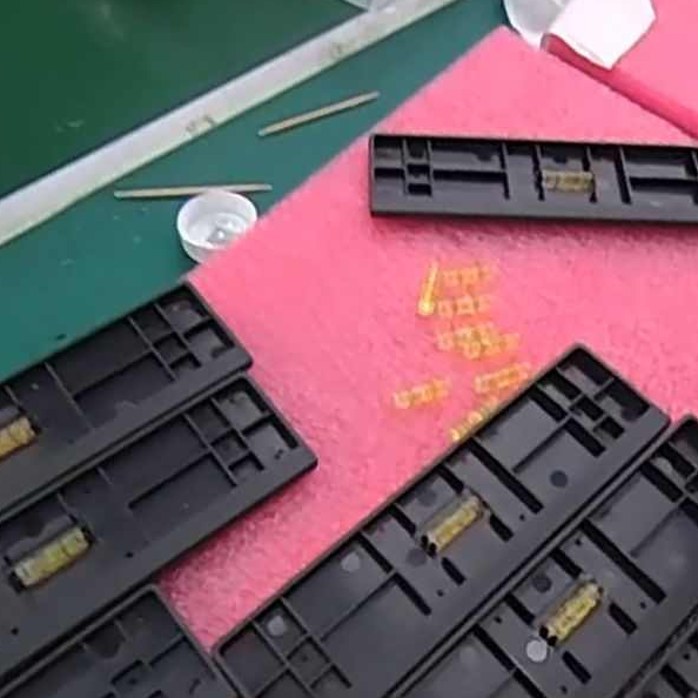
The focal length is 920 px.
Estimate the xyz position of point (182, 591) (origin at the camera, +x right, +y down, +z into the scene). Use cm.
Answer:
(-4.9, 7.1, 27.7)

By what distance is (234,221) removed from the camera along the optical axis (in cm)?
37.6

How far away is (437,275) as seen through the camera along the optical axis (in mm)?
341

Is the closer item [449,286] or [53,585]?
[53,585]

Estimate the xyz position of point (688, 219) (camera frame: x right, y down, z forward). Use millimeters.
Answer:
(134, -51, 358)

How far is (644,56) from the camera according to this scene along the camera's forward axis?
41.8cm

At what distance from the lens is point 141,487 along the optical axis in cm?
29.1

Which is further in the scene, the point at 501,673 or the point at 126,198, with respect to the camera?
the point at 126,198

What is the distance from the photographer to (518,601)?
0.276m

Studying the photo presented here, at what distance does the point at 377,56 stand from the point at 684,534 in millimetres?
257

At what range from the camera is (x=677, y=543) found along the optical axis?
11.32 inches

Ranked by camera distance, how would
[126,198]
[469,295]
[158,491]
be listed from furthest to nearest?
[126,198], [469,295], [158,491]

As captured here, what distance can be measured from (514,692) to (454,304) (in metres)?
0.134

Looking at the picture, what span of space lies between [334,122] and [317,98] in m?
0.013

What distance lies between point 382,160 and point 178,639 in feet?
0.649

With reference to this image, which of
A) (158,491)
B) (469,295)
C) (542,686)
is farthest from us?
(469,295)

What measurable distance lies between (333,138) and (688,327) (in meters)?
0.178

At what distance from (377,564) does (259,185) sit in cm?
18.0

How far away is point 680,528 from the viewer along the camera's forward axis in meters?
0.291

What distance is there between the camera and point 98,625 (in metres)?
0.265

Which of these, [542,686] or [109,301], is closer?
[542,686]

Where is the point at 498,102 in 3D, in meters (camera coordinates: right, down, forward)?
(0.065, -0.108, 0.396)

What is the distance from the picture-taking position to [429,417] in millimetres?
311
